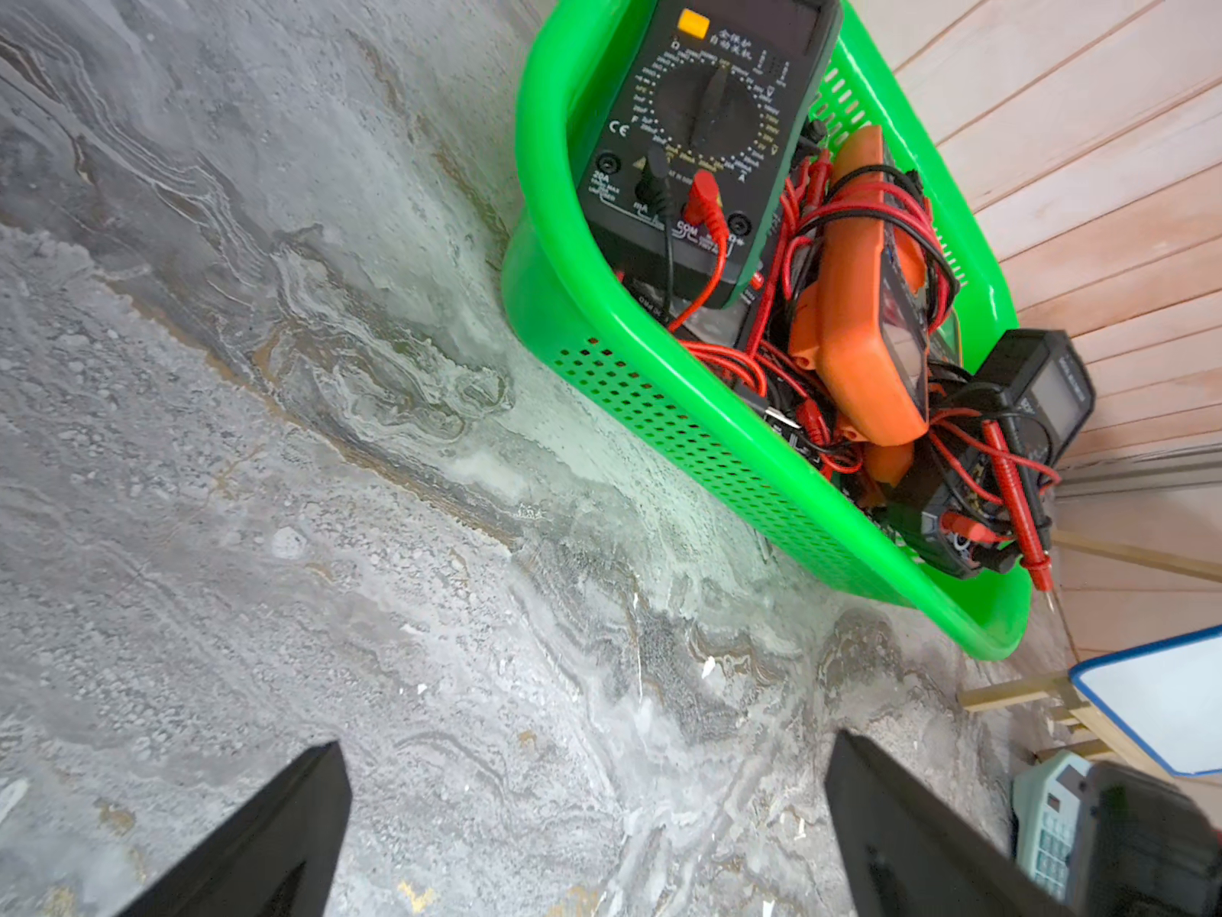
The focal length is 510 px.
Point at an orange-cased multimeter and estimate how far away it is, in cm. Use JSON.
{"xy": [857, 338], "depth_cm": 22.2}
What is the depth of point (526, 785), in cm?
21.3
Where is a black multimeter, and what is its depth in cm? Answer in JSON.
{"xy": [715, 97], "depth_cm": 20.3}
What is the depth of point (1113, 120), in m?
0.355
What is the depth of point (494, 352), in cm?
23.5
